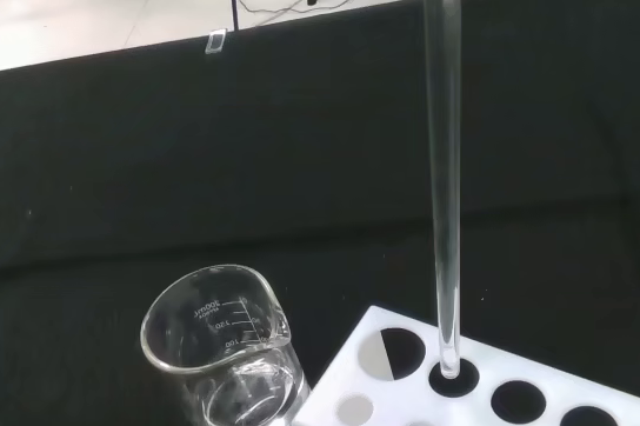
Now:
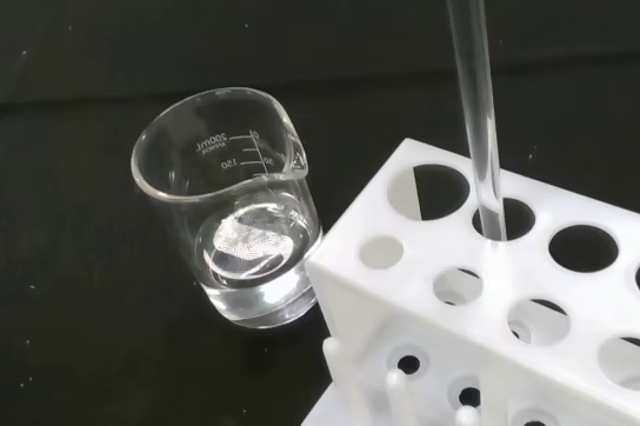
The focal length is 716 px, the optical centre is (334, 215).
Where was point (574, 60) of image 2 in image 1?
[516, 210]
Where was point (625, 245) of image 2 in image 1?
[551, 398]
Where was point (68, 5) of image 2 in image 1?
[69, 166]
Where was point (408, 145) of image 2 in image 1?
[374, 311]
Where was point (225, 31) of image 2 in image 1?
[212, 188]
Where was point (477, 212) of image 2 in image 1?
[433, 370]
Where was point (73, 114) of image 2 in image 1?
[77, 271]
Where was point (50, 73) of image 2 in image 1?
[54, 232]
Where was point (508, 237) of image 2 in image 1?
[458, 393]
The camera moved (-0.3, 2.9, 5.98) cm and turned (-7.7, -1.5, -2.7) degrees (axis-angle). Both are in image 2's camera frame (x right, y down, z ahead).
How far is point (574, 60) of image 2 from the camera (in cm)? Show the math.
In image 1: (516, 210)
Lens distortion: small
With the camera's turn undone = (516, 210) rotated by (7.7, 1.5, 2.7) degrees = (540, 122)
Disparity in y = 122 - 60 = 62 px
Pixels from centre = 122 - 215 = -93 px
Depth = (focal length * move down - pixels from centre * move ahead) / disparity = (716 * 2.9 - (-93) * 5.98) / 62 = (2076.4 - (-556.14)) / 62 = 2632.54 / 62 = 42.5 cm
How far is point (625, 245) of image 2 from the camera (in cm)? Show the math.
In image 1: (551, 398)
Lens distortion: small
With the camera's turn undone = (551, 398) rotated by (7.7, 1.5, 2.7) degrees = (559, 310)
Disparity in x = 559 - 625 = -66 px
Pixels from centre = 559 - 334 = 225 px
Depth = (focal length * move right - pixels from centre * move ahead) / disparity = (716 * (-0.3) - 225 * 5.98) / (-66) = (-214.8 - 1345.5) / (-66) = -1560.3 / (-66) = 23.6 cm
